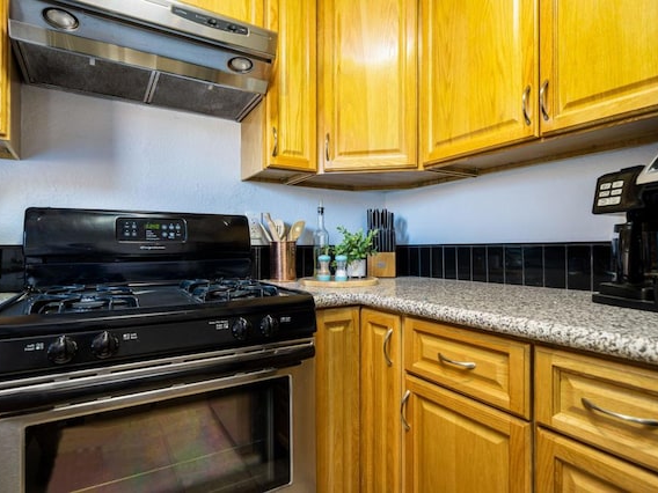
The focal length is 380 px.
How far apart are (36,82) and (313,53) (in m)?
1.04

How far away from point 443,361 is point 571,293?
568 mm

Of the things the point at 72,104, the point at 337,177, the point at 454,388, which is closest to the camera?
the point at 454,388

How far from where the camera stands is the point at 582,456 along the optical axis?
2.46ft

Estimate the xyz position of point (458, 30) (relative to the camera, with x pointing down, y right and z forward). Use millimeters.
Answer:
(-777, 464, 1378)

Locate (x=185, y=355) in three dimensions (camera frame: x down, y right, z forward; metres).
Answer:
(0.28, -0.37, 0.97)

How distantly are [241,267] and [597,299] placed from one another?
1.25 metres

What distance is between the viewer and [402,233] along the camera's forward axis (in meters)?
2.06

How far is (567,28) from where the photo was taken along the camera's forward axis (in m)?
1.07

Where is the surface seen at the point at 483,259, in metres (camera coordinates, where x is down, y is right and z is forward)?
(0.06, 0.67, 1.66)

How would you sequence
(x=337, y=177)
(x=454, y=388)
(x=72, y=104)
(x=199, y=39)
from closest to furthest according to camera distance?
(x=454, y=388)
(x=199, y=39)
(x=72, y=104)
(x=337, y=177)

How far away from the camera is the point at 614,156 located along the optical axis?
125cm

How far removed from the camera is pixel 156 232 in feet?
4.84

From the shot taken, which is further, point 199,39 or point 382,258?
point 382,258

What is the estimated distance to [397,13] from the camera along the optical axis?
5.07ft

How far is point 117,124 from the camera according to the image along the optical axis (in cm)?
153

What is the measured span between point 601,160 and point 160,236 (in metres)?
1.60

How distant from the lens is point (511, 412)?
883mm

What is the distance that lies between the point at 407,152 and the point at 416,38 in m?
0.45

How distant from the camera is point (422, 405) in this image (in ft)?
3.68

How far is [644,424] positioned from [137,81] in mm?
1703

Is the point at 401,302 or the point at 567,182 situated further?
the point at 567,182

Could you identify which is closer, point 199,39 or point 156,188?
point 199,39
